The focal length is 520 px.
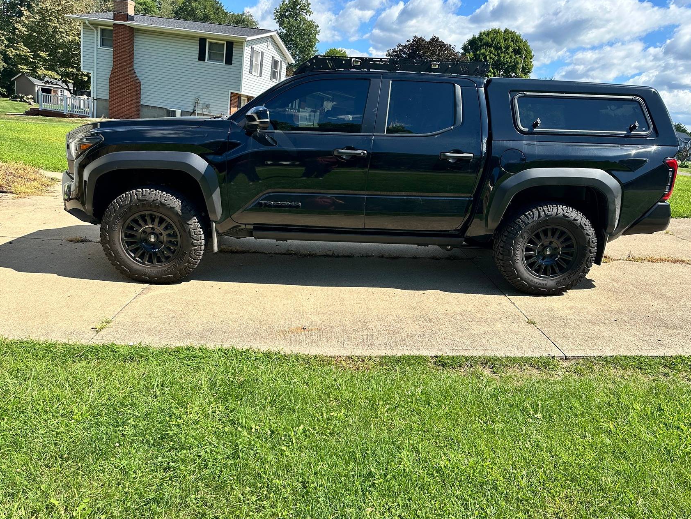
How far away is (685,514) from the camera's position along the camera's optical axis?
7.47 ft

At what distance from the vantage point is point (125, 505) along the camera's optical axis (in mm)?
2163

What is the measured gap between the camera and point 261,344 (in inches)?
144

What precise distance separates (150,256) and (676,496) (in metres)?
4.22

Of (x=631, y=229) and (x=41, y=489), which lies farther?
(x=631, y=229)

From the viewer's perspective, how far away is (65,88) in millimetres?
48402

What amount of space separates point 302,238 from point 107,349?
6.64 ft

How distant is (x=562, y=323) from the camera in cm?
430

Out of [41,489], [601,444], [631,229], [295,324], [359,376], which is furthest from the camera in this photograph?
[631,229]

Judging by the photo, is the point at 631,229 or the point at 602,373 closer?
the point at 602,373

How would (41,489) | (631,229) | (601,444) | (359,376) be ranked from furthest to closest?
(631,229) → (359,376) → (601,444) → (41,489)

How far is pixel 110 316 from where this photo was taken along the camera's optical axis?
13.0 feet

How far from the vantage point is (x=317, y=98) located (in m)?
4.63

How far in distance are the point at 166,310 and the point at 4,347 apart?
3.67 ft

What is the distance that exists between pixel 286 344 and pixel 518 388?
5.12ft

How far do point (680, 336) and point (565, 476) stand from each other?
238 centimetres

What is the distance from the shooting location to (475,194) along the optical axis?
471 cm

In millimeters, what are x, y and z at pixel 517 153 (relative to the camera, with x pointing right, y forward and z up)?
(1515, 4594, 936)

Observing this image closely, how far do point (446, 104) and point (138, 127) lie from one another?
2.73 metres

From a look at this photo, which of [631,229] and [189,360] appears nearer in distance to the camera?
[189,360]

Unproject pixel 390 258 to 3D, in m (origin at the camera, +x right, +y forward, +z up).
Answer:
(0.52, 6.08, 0.01)

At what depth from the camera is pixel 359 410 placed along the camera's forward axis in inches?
114

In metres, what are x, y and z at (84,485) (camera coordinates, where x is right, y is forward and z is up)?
(-1.12, 2.24, -0.97)
